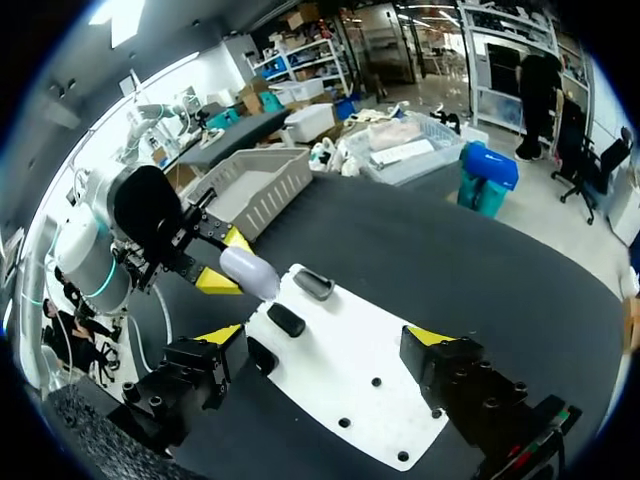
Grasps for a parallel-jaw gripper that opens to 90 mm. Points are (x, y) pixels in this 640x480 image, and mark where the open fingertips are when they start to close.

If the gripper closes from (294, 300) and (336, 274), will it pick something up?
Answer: Yes

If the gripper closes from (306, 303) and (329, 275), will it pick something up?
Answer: Yes

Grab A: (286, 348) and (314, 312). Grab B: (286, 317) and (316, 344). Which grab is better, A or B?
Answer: A

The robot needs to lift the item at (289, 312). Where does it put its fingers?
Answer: [[278, 336], [300, 308]]

